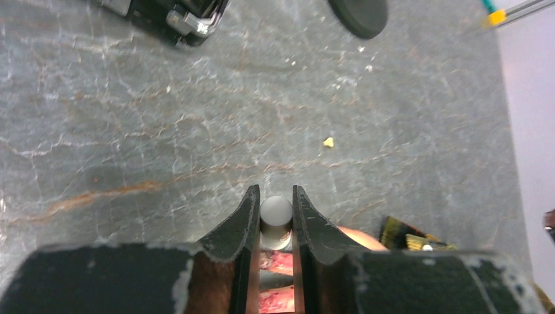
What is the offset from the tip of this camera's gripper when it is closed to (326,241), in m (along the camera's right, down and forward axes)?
(0.015, 0.005, -0.070)

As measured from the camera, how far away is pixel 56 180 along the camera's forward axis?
0.145 metres

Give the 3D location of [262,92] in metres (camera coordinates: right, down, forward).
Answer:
(-0.017, -0.054, 0.236)

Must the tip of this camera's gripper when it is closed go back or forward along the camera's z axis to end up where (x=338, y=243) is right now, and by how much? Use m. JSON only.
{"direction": "back", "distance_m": 0.072}

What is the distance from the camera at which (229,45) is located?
0.223 metres

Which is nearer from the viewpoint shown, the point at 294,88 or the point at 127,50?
the point at 127,50

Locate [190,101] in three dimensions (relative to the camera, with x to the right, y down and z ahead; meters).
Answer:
(-0.064, -0.039, 0.197)

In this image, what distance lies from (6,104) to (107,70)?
5.0 cm

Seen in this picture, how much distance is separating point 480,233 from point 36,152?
587 millimetres

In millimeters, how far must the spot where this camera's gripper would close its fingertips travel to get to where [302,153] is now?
109

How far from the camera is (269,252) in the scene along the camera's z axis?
20.1cm

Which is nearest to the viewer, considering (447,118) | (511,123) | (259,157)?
(259,157)

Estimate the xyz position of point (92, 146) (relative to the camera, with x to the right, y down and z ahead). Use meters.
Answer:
(-0.106, -0.006, 0.157)

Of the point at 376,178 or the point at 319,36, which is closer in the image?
the point at 319,36

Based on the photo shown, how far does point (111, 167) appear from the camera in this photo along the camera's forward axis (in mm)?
161

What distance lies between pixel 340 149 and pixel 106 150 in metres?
0.201

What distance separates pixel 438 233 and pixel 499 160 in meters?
0.341

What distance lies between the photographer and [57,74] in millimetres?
152

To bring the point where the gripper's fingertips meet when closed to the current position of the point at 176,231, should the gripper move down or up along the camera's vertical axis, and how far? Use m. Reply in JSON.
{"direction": "down", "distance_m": 0.028}

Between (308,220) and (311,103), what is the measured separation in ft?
0.620

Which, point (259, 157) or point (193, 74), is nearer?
point (193, 74)

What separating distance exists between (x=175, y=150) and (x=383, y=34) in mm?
322

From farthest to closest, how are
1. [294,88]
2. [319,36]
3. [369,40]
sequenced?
[369,40]
[319,36]
[294,88]

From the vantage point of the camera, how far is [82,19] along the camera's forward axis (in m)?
0.163

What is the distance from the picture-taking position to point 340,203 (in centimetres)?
27.4

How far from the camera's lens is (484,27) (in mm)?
691

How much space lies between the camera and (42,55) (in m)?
0.150
